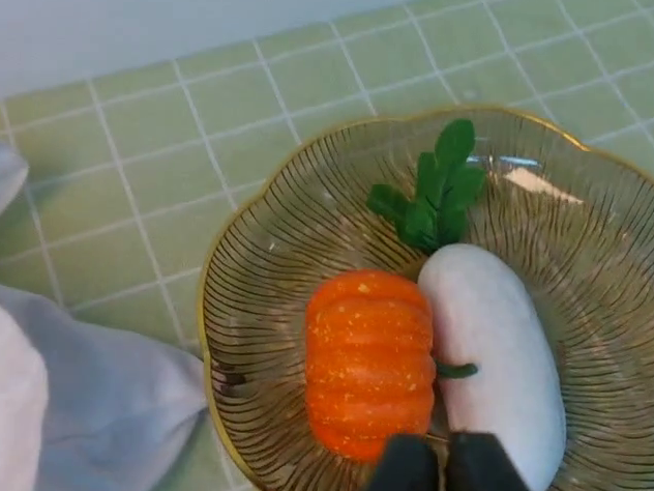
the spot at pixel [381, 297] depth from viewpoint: 375mm.
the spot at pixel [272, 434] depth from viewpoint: 412mm.
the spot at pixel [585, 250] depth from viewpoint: 480mm.
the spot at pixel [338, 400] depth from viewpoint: 364mm.
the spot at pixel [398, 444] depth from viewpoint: 110mm.
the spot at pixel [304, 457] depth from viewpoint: 410mm.
